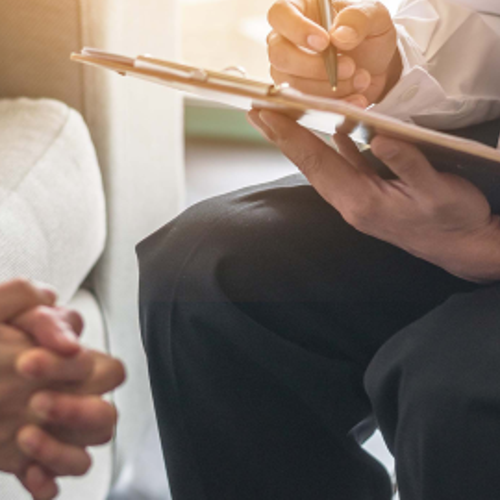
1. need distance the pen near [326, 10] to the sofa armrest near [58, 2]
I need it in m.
around 0.35 meters
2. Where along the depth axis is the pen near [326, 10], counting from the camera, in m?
around 1.24 meters
